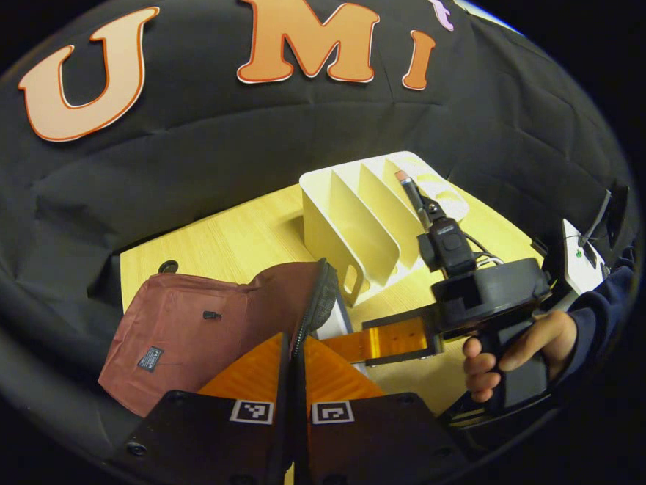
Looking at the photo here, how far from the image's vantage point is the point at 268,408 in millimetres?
60

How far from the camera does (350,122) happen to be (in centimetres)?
58.8

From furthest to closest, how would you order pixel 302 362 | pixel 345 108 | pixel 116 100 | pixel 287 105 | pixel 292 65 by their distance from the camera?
pixel 345 108 > pixel 287 105 > pixel 292 65 > pixel 116 100 > pixel 302 362

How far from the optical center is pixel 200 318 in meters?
0.307

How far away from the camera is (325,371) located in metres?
0.095

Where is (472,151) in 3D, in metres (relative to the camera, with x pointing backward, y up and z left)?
(-1.125, 0.615, -0.945)

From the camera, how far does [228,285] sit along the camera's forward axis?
0.357 meters

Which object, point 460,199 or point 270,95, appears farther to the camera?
point 460,199

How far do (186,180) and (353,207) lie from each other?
0.374 meters

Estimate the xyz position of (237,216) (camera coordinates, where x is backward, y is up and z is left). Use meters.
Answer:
(-0.618, 0.082, 0.237)

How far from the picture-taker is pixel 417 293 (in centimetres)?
48.4

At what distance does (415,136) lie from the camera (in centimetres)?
83.0

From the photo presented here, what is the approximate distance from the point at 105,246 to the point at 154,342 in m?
0.381

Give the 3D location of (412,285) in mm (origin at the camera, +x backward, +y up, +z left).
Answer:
(-499, -107, -206)

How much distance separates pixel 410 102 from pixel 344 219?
1.899 feet

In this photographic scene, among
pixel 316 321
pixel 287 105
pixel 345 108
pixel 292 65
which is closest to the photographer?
pixel 316 321

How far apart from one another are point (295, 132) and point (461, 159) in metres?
1.217

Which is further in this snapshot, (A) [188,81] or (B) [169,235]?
(B) [169,235]

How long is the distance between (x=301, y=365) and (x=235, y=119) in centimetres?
49.2

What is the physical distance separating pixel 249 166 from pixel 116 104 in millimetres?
365

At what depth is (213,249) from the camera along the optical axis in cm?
53.4

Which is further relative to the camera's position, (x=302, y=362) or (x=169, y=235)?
(x=169, y=235)

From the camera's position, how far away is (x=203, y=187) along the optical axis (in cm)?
49.4
